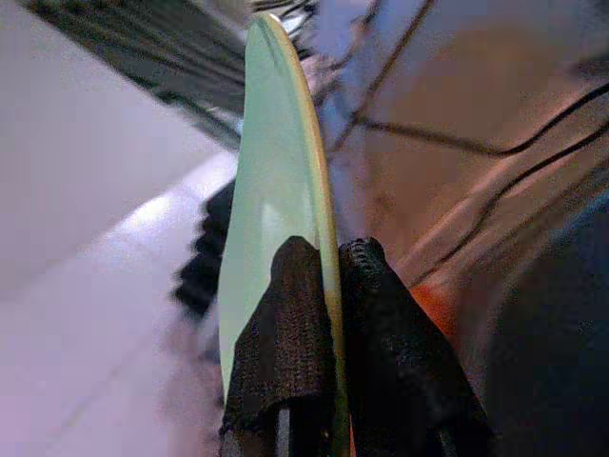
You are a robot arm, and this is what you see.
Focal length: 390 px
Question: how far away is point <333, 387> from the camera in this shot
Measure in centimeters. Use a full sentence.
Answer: The camera is separated from point <333, 387> by 6.1 cm.

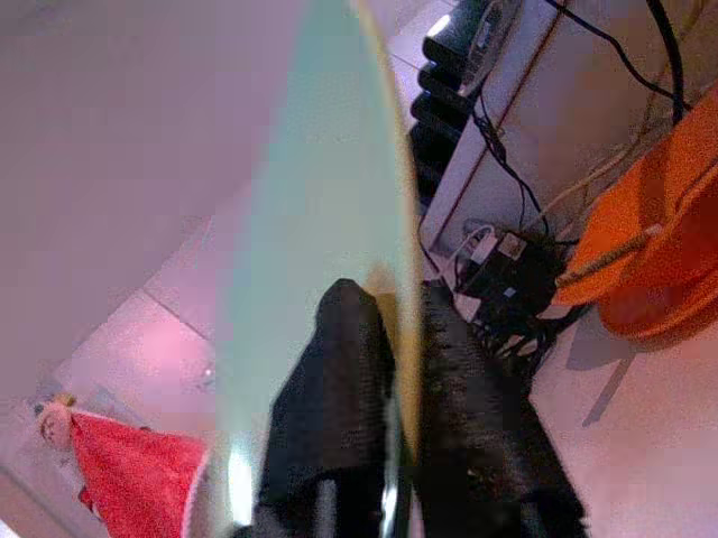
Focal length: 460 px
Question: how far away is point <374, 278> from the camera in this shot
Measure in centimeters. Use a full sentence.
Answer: The camera is separated from point <374, 278> by 9.4 cm.

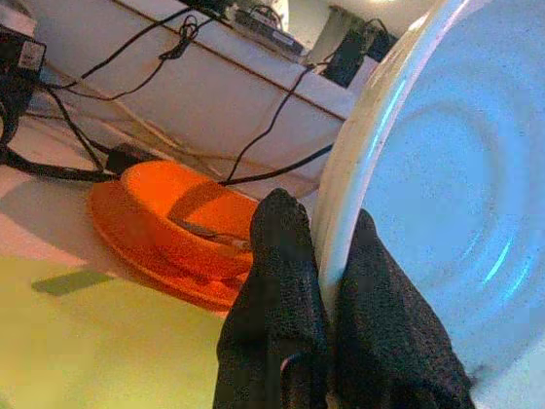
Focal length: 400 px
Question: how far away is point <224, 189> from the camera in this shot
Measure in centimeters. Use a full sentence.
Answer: The camera is separated from point <224, 189> by 46.8 cm.

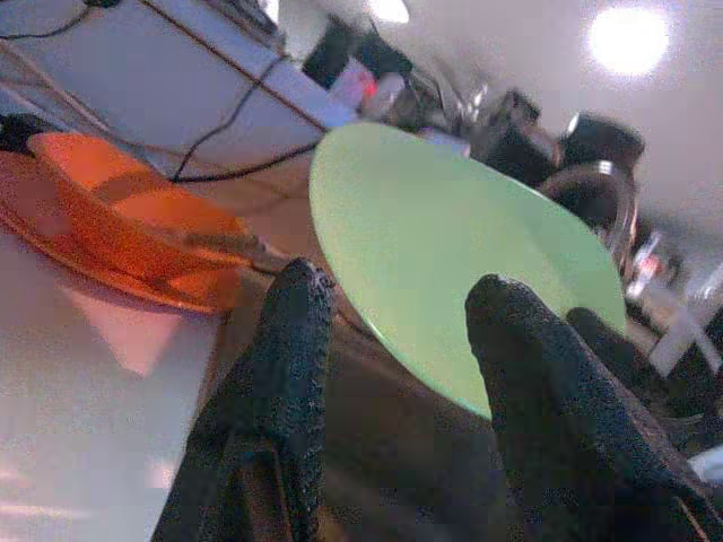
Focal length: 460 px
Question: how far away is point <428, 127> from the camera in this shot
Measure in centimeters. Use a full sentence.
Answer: The camera is separated from point <428, 127> by 57.9 cm.

